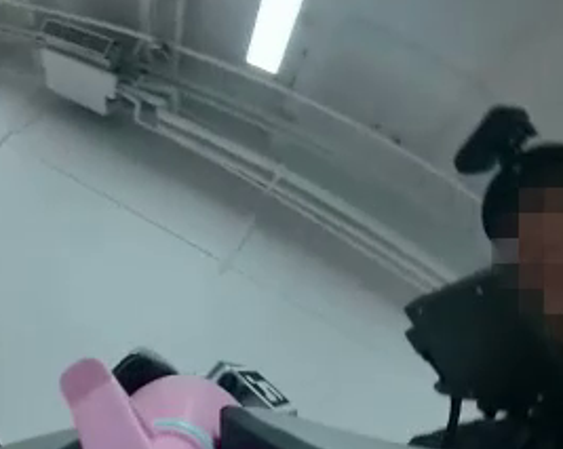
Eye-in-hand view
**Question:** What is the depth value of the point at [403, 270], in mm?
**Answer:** It's about 3491 mm away.

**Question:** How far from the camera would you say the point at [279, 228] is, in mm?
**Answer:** About 3438 mm from the camera.

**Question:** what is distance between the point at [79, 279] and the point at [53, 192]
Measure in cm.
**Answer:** It comes to 106.8 cm.

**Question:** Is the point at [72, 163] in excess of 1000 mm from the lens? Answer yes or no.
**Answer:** Yes

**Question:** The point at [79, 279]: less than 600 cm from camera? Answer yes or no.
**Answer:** Yes

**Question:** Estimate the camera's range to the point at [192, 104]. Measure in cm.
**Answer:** Its depth is about 367.6 cm.

